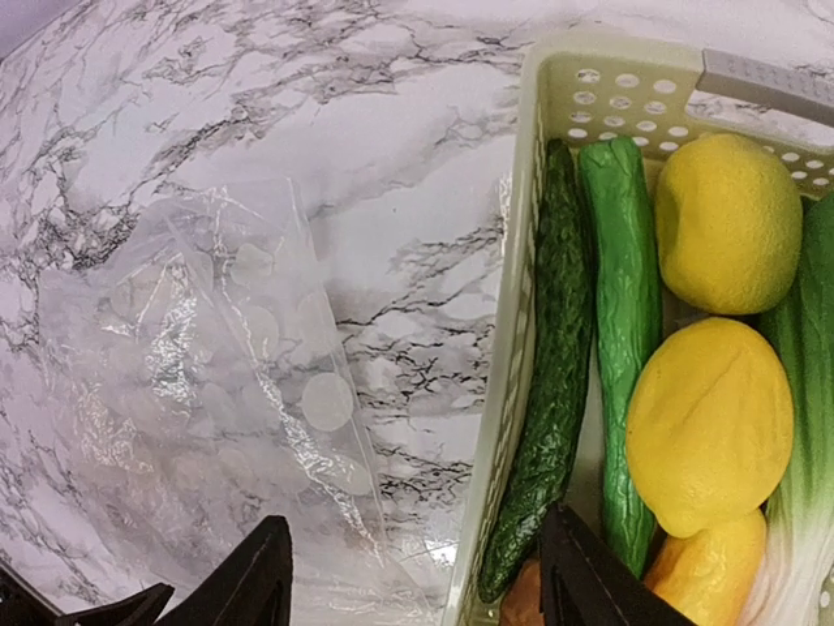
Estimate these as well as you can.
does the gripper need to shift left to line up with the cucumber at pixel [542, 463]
No.

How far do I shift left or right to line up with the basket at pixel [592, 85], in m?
right 0.070

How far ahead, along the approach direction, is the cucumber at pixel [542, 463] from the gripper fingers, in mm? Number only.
72

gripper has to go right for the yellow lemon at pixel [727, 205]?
Yes.

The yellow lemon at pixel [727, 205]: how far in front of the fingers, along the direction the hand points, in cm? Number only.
6.5

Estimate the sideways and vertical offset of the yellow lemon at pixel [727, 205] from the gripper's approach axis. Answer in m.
right 0.110 and up 0.065

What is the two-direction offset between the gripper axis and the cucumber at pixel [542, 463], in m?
right 0.058 and down 0.051

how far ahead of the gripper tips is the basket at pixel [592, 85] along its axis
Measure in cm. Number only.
10.7

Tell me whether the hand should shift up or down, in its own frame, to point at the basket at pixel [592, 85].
up

